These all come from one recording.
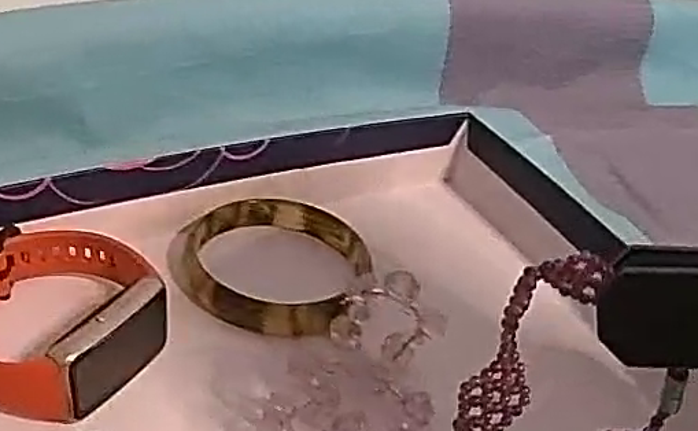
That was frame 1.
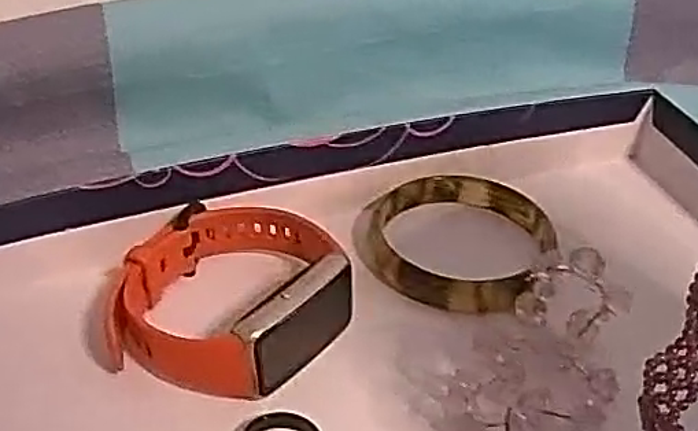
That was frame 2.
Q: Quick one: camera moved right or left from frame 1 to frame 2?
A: left
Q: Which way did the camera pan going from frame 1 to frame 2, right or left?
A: left
